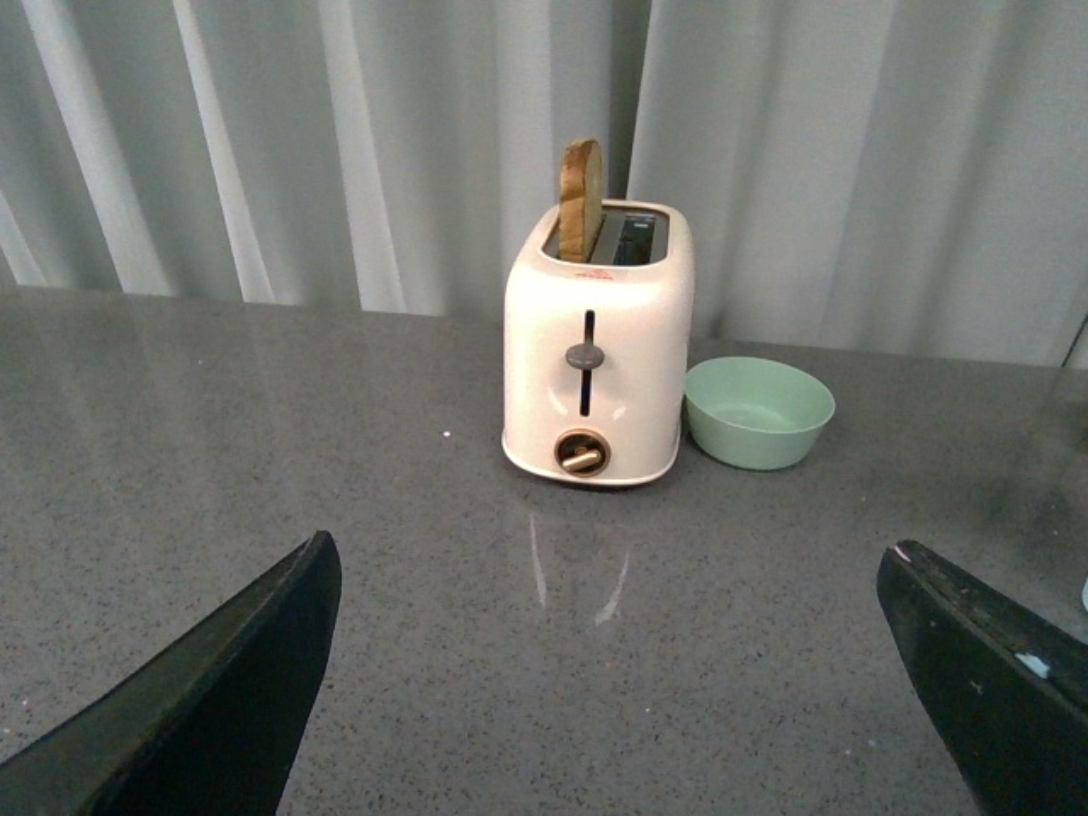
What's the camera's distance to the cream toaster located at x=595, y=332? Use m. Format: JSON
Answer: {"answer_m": 0.427}
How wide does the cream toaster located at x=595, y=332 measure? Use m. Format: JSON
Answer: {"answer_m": 0.123}
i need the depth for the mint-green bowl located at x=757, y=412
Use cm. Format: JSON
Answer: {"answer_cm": 59.7}
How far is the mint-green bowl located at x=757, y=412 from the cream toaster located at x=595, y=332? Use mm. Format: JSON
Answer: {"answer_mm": 235}
